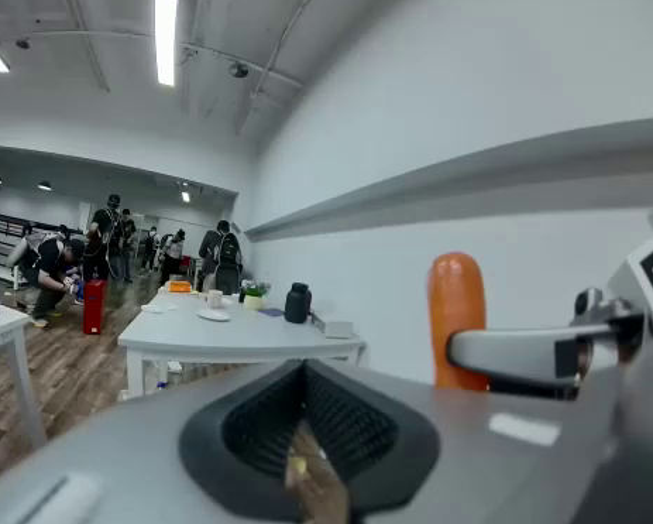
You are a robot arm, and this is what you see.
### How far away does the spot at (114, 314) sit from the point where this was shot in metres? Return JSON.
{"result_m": 1.95}

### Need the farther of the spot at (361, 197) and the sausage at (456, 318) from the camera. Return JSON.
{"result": "spot at (361, 197)"}

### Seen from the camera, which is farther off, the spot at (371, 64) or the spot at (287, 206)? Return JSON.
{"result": "spot at (287, 206)"}

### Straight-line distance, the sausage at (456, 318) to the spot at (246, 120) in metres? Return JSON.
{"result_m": 3.52}

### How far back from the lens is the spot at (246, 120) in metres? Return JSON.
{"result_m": 2.64}

